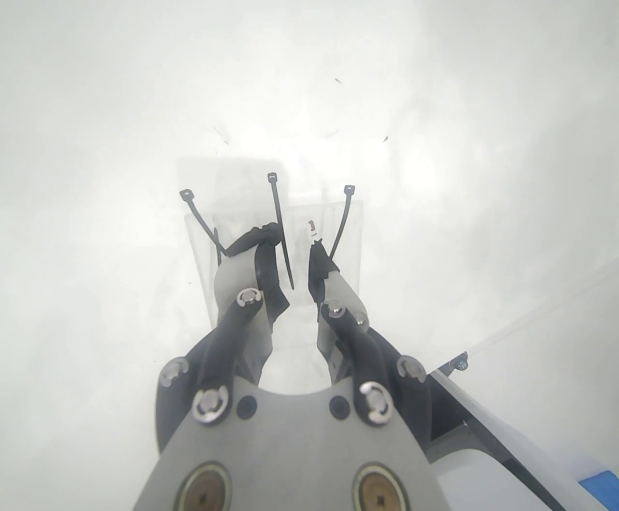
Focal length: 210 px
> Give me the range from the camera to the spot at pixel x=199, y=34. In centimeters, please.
The camera is 11.9 centimeters from the spot at pixel x=199, y=34.
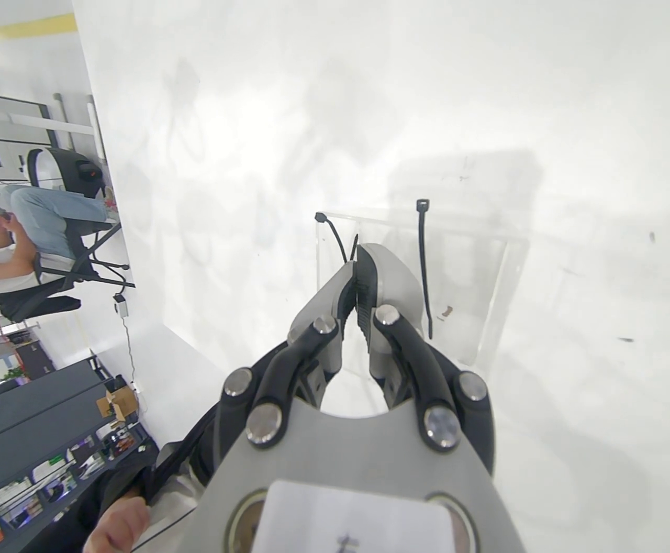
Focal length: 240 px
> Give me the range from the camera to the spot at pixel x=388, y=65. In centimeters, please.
The camera is 12.5 centimeters from the spot at pixel x=388, y=65.
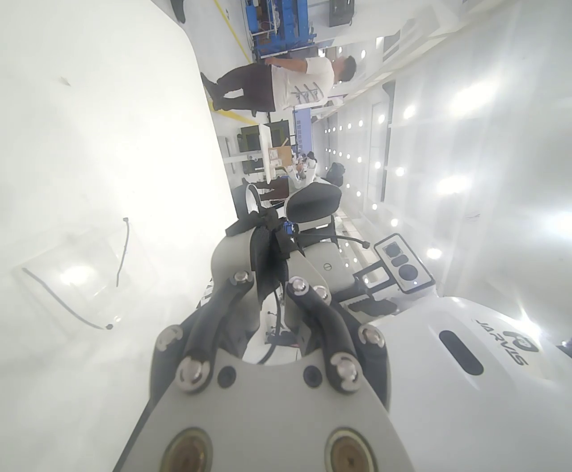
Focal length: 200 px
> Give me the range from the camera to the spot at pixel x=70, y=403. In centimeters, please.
The camera is 20.8 centimeters from the spot at pixel x=70, y=403.
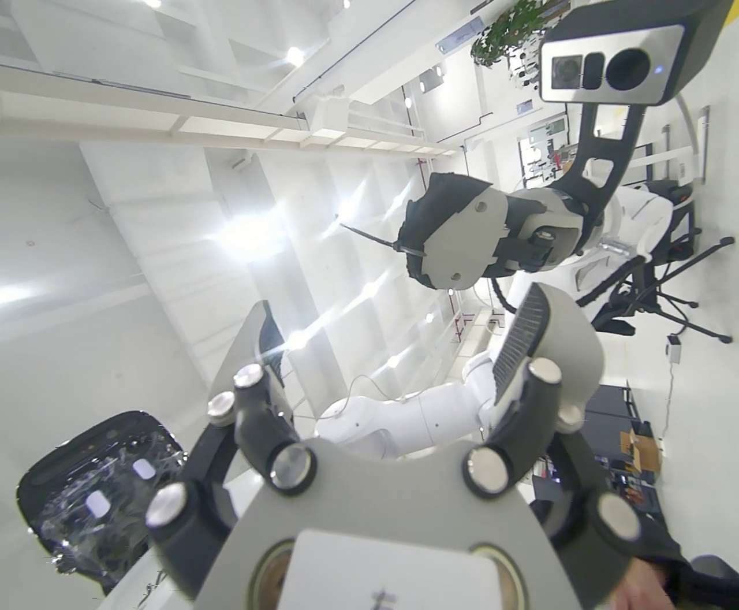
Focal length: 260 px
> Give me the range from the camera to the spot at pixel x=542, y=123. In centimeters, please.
The camera is 597.8 centimeters from the spot at pixel x=542, y=123.
